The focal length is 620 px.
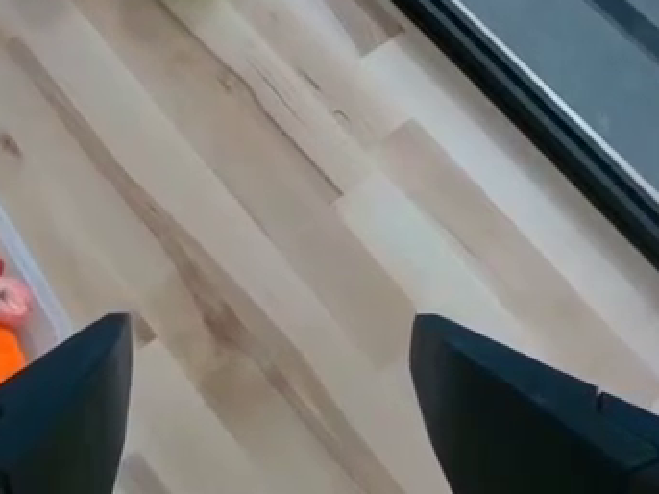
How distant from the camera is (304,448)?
0.35 m

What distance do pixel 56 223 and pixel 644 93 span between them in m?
1.54

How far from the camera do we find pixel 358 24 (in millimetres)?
443

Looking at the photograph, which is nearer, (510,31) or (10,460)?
(10,460)

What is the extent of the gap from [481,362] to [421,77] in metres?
0.37

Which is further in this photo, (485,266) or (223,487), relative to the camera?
(485,266)

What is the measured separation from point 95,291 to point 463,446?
29.7 cm

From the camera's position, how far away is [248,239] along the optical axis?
0.38 metres

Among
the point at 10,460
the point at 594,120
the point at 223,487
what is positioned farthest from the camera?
the point at 594,120

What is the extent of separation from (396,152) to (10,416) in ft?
1.21

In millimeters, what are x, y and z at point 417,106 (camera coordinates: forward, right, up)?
(430, 57, 94)

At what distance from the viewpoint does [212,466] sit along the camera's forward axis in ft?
1.09

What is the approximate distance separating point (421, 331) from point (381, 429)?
0.26m

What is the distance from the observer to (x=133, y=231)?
364 mm

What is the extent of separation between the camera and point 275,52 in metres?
0.42

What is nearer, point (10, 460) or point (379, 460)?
point (10, 460)

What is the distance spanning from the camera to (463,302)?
0.39m

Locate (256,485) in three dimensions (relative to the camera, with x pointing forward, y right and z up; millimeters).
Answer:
(334, -40, -127)

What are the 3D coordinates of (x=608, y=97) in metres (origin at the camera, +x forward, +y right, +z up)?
(1.546, 0.631, 0.346)

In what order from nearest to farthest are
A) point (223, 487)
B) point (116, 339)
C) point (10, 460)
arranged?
point (10, 460), point (116, 339), point (223, 487)

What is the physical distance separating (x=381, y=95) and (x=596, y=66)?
132.5cm

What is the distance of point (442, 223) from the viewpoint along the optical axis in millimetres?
406

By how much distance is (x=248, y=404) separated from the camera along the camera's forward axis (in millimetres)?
347
